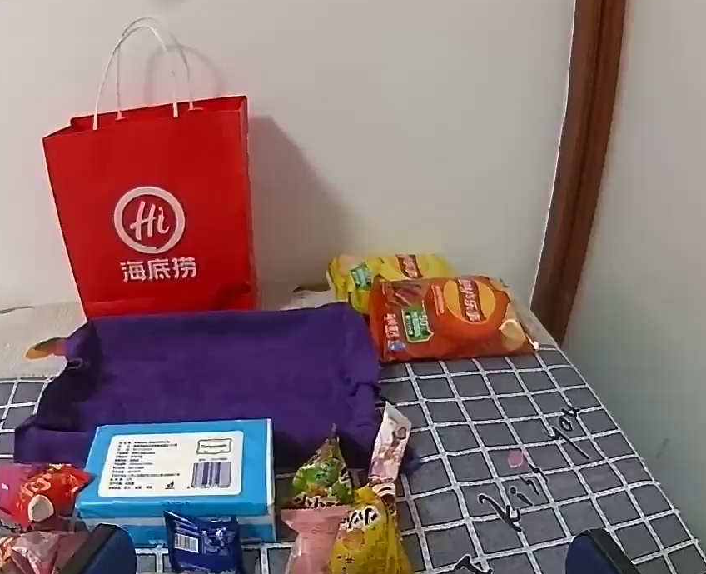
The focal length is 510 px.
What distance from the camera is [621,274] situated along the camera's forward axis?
663 millimetres

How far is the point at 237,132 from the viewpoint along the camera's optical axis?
0.518m

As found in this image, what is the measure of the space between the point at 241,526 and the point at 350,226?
0.471 meters

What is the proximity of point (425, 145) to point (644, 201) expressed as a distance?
1.007 feet

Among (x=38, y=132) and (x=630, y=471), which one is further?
(x=38, y=132)

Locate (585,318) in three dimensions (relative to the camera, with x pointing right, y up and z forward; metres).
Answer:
(0.368, -0.039, 0.755)

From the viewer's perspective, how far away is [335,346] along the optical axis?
0.577 meters

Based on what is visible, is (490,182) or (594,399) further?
(490,182)

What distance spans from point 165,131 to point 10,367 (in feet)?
1.154

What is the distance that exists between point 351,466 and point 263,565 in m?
0.125

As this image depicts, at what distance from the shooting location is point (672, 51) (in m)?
0.503

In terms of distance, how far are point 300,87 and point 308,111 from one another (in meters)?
0.034

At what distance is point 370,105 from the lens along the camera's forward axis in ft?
2.138

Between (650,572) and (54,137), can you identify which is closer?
(650,572)

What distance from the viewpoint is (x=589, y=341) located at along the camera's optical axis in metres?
0.745

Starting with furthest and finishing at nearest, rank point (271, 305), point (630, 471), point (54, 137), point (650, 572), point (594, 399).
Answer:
point (271, 305) → point (594, 399) → point (54, 137) → point (630, 471) → point (650, 572)

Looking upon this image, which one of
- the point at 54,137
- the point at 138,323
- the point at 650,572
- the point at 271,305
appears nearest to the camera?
the point at 650,572

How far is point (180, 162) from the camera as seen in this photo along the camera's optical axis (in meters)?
0.518

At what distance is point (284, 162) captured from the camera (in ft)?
2.193

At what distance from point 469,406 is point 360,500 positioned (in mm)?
205

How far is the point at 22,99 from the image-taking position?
544mm

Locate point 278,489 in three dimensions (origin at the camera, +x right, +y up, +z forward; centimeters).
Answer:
(-6.4, -16.9, 40.5)

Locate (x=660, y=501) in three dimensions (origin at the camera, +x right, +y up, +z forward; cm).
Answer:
(29.7, -19.0, 39.3)
